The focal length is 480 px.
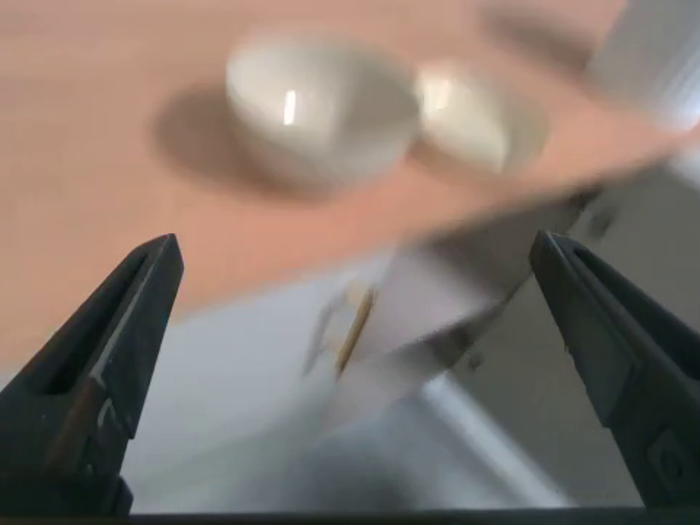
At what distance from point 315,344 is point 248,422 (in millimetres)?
165

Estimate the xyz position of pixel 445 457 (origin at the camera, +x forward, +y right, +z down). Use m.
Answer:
(1.052, 0.209, 0.429)

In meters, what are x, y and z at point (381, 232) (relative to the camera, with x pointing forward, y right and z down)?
(0.351, 0.022, -0.022)

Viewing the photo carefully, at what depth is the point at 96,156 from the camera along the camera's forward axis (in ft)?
1.084

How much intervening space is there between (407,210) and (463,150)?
10.9cm

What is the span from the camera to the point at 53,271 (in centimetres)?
26.1

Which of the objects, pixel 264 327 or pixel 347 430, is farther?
pixel 347 430

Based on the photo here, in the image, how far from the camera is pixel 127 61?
0.421 metres

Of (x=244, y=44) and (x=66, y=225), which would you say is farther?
(x=244, y=44)

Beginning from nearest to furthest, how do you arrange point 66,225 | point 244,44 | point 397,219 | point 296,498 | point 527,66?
point 66,225, point 397,219, point 244,44, point 527,66, point 296,498

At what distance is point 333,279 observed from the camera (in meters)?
0.374

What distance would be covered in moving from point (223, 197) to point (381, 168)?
4.43 inches

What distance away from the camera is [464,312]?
80.3cm

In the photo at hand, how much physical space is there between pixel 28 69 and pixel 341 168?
0.291m

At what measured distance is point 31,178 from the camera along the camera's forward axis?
302mm

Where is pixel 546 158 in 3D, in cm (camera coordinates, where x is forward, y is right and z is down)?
(48.0, 19.3, -10.3)

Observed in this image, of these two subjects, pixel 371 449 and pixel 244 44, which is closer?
pixel 244 44

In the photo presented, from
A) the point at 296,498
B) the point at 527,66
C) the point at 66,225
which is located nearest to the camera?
the point at 66,225

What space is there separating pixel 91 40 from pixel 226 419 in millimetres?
403

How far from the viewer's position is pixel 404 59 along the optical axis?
0.553 metres

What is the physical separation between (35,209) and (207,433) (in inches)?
12.52

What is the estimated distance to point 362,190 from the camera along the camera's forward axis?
0.376 m

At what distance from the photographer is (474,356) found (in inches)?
37.08
